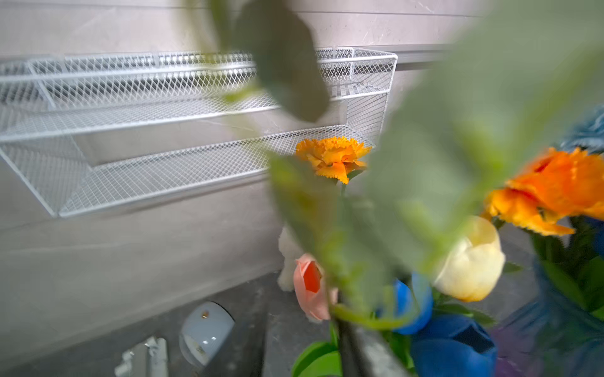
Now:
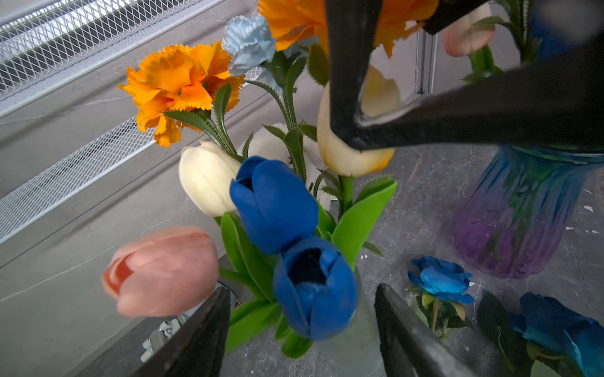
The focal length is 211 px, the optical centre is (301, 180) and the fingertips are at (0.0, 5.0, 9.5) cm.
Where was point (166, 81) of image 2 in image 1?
[328, 157]
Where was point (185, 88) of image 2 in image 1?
[334, 163]
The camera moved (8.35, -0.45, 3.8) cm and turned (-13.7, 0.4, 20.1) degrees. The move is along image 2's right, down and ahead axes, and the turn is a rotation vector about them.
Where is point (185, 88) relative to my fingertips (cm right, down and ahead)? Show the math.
In image 1: (334, 163)
Lens distortion: small
Corrected for the turn = (334, 163) rotated by (13.7, -0.4, -20.1) degrees = (317, 100)
Disparity in x = 317 − 185 = 132 px
Pixels from centre = 317 − 301 = 16 px
Depth = (focal length × move right − pixels from centre × move ahead) ÷ disparity = (211 × 8.35 − 16 × 3.8) ÷ 132 = (1761.85 − 60.8) ÷ 132 = 1701.05 ÷ 132 = 12.9 cm
Right of the camera ≈ -7.1 cm
Down from the camera ≈ -5.3 cm
From the fingertips = (right, down, depth) − fingertips = (-7.1, -5.3, 12.9) − (0.0, 5.0, 9.5) = (-7.1, -10.3, 3.4) cm
Between the fingers? no
